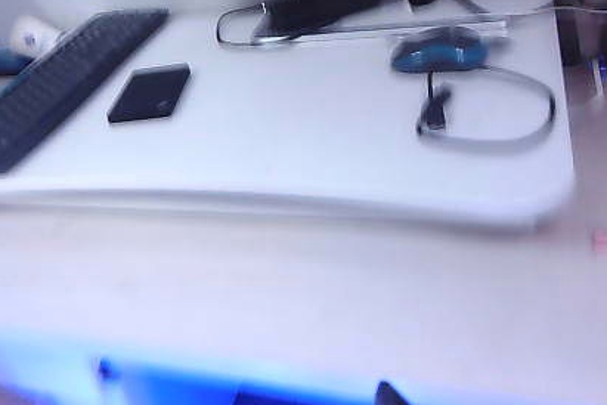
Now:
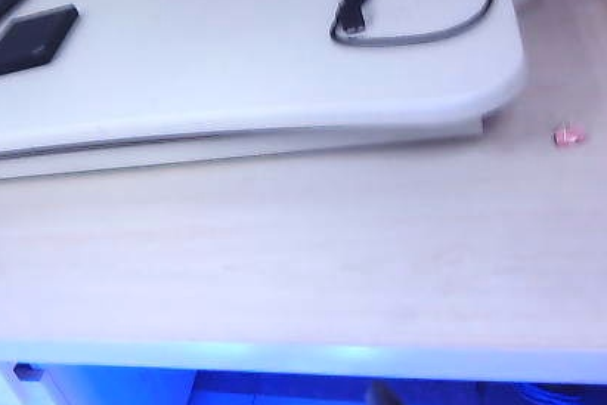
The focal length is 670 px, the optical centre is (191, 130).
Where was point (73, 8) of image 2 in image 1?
[186, 67]
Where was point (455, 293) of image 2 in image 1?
[504, 355]
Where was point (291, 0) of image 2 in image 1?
[377, 90]
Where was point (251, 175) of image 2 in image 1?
[340, 236]
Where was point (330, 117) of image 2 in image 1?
[413, 202]
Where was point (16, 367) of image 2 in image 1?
[100, 370]
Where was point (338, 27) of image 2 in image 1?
[423, 122]
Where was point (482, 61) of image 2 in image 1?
[540, 173]
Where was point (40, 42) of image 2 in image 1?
[162, 97]
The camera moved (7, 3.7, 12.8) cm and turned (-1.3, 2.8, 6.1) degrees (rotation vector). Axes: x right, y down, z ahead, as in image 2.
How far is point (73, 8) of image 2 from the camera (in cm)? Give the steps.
In image 1: (186, 67)
Lens distortion: small
Corrected for the turn = (186, 67) rotated by (1.3, -2.8, -6.1) degrees = (146, 54)
Shift in x = 146 - 73 = 73 px
Pixels from centre = 146 - 191 = -45 px
Depth = (focal length × move right - pixels from centre × move ahead) / shift = (670 × 7 - (-45) × 12.8) / 73 = (4690 - (-576)) / 73 = 5266 / 73 = 72.1 cm
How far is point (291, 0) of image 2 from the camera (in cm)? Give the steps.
In image 1: (377, 90)
Lens distortion: small
Corrected for the turn = (377, 90) rotated by (1.3, -2.8, -6.1) degrees = (337, 58)
Shift in y = 58 - 0 = 58 px
Pixels from centre = 58 - 130 = -72 px
Depth = (focal length × move down - pixels from centre × move ahead) / shift = (670 × 3.7 - (-72) × 12.8) / 58 = (2479 - (-921.6)) / 58 = 3400.6 / 58 = 58.6 cm
